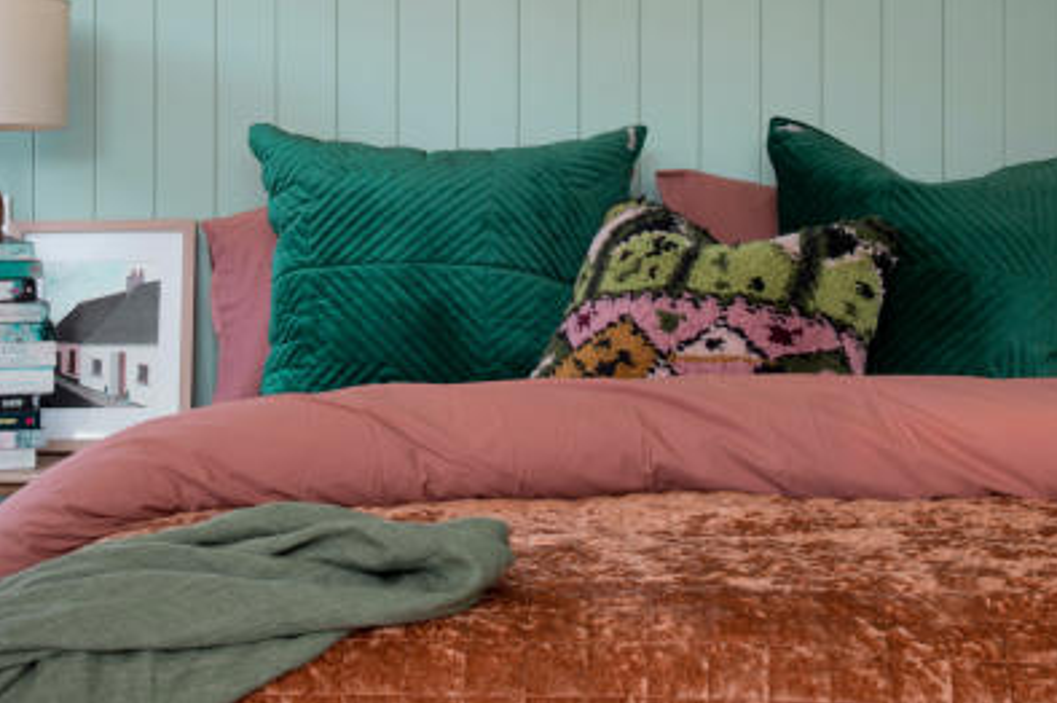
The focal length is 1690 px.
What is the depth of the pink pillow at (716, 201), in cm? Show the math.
Edge pixels: (658, 196), (778, 218)
Physical size ≈ 21.8 cm
Size in the image = √((778 - 658)² + (218 - 196)²) = 122 px
Depth = focal length · physical size / size in the image = 1690 · 21.8 / 122 = 302.0 cm
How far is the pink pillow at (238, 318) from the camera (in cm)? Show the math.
Edge pixels: (237, 213), (249, 398)
Physical size ≈ 33.3 cm
Size in the image = √((249 - 237)² + (398 - 213)²) = 185 px
Depth = focal length · physical size / size in the image = 1690 · 33.3 / 185 = 304.2 cm
